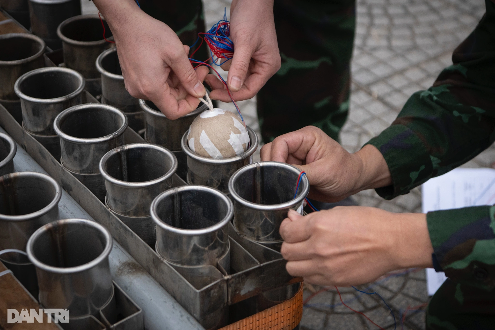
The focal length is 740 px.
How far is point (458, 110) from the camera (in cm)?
101.7
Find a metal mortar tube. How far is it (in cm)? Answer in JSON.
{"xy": [73, 265], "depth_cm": 79.7}
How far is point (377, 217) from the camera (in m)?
0.797
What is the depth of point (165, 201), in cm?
79.0
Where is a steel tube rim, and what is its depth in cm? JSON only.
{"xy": [77, 267], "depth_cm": 70.9}
